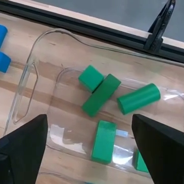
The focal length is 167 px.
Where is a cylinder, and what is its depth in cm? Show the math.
Pixel: (138, 98)
Opposite edges: (119, 107), (159, 90)
Size in the image = sqrt((159 - 119)**2 + (107 - 90)**2) = 43 px
Actual size ~ 6.6 cm
Depth = focal length * actual size / size in the image = 167 * 6.6 / 43 = 25.6 cm
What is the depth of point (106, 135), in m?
0.262
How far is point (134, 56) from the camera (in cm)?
29.8
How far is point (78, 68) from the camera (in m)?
0.302
